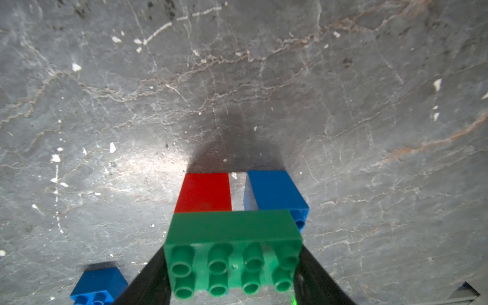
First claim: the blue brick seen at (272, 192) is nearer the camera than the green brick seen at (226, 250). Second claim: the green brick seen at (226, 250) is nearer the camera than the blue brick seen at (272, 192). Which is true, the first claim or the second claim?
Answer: the second claim
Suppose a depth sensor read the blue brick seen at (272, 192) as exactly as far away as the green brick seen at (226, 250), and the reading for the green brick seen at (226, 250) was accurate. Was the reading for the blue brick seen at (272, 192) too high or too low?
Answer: too low
